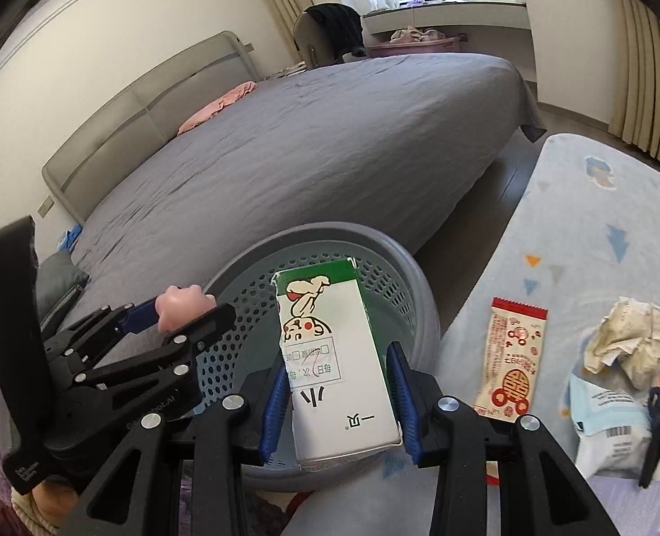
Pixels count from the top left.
the spot at 114,293 depth from viewpoint: 40 cm
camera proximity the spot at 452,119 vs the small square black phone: Not in the image
measured depth of the spot at 521,425: 6 cm
